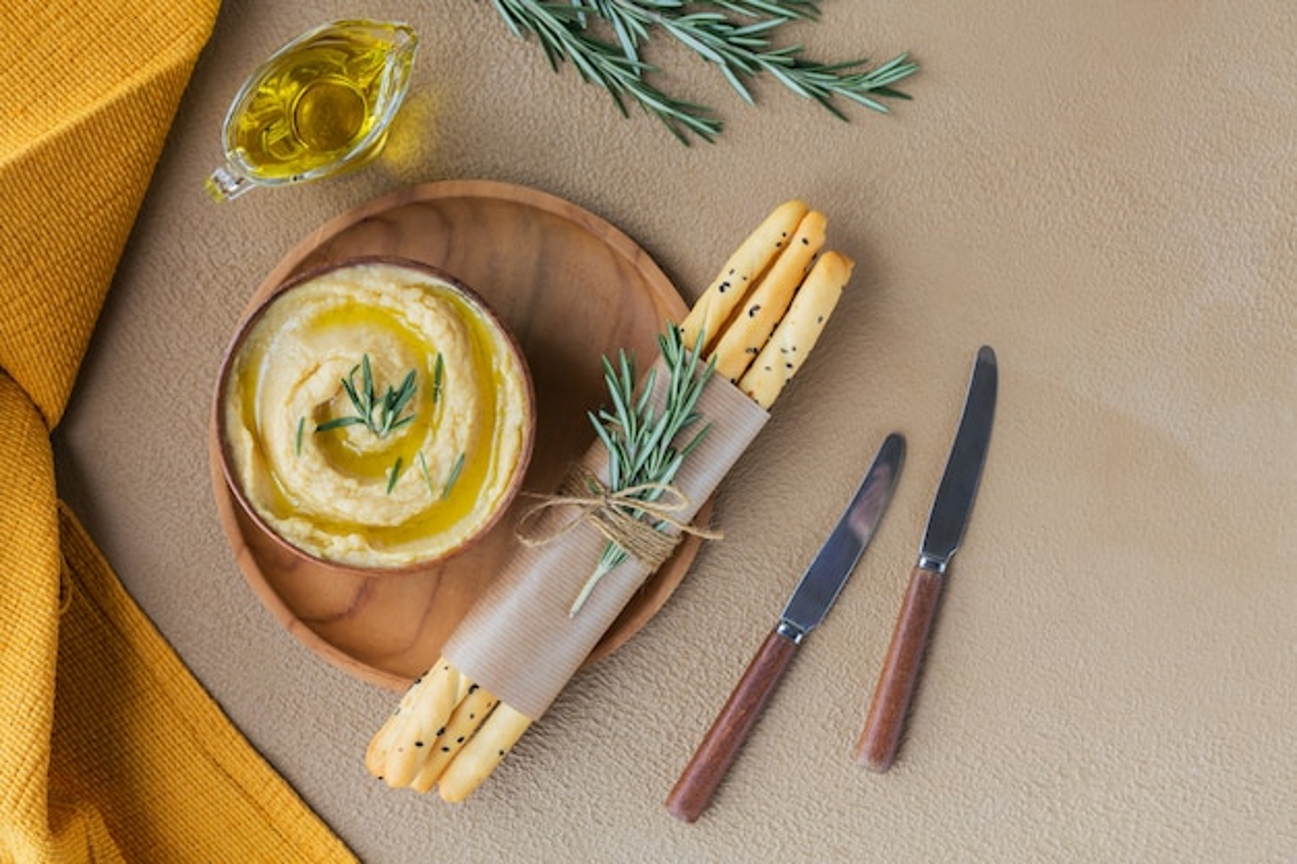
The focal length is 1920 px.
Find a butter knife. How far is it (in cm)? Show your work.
Pixel: (931, 566)
Edge pixels: (873, 769), (993, 351)
Apparent span = sqrt((993 - 873)**2 + (769 - 351)**2) = 435 px
Actual span ~ 17.3 cm
Distance from the camera = focal length * actual span / apparent span = 1920 * 17.3 / 435 = 76.4 cm
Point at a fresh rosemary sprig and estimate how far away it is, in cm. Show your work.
Pixel: (647, 432)
Edge pixels: (574, 614), (678, 328)
Apparent span = sqrt((678 - 574)**2 + (614 - 328)**2) = 304 px
Actual span ~ 11.3 cm
Distance from the camera = focal length * actual span / apparent span = 1920 * 11.3 / 304 = 71.4 cm
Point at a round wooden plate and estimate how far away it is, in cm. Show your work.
Pixel: (562, 351)
Edge pixels: (355, 674), (566, 202)
Apparent span = sqrt((566 - 355)**2 + (674 - 202)**2) = 517 px
Actual span ~ 20.2 cm
Distance from the camera = focal length * actual span / apparent span = 1920 * 20.2 / 517 = 75.0 cm
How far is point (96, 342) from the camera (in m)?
0.78
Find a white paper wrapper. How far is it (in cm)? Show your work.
Pixel: (554, 572)
Edge pixels: (479, 680), (748, 398)
Apparent span = sqrt((748 - 479)**2 + (680 - 398)**2) = 390 px
Actual span ~ 14.7 cm
Distance from the camera = focal length * actual span / apparent span = 1920 * 14.7 / 390 = 72.4 cm
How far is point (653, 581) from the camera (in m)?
0.76
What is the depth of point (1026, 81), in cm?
75.5
